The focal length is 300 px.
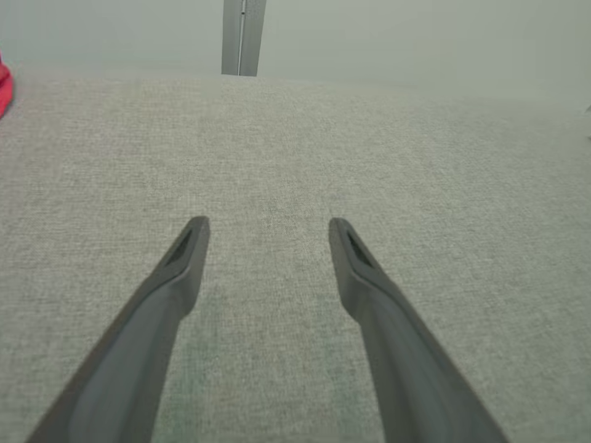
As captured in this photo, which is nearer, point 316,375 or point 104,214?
point 316,375

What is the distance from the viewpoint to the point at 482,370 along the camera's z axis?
0.13 meters

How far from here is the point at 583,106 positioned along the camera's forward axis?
2.913 ft

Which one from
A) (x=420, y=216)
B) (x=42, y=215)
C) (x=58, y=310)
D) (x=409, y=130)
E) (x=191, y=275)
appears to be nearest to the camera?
(x=191, y=275)

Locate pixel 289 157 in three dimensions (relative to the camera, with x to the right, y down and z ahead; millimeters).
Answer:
(-5, -43, 202)

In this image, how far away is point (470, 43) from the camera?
2.175 feet

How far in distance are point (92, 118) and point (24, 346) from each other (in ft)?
0.52

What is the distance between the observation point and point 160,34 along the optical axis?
19.36 inches

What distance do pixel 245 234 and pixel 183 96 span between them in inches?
6.22

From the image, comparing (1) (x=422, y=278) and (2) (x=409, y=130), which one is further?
(2) (x=409, y=130)

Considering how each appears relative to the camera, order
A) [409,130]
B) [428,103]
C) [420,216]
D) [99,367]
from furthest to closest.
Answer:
[428,103] > [409,130] > [420,216] > [99,367]

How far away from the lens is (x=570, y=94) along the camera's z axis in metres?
0.84

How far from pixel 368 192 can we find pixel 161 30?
518mm

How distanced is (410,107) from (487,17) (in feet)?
1.69

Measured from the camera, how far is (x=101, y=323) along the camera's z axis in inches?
4.22

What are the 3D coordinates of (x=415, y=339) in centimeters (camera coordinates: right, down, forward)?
(2.5, 2.5, 6.6)

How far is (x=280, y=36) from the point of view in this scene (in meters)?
0.55

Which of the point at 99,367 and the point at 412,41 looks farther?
the point at 412,41

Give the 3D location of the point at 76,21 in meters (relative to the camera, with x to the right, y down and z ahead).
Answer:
(-0.366, -0.338, 0.440)

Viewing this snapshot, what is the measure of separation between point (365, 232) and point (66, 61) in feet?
2.02

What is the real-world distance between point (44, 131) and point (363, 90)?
11.89 inches

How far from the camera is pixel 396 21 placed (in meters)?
0.59

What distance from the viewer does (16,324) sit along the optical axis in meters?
0.10
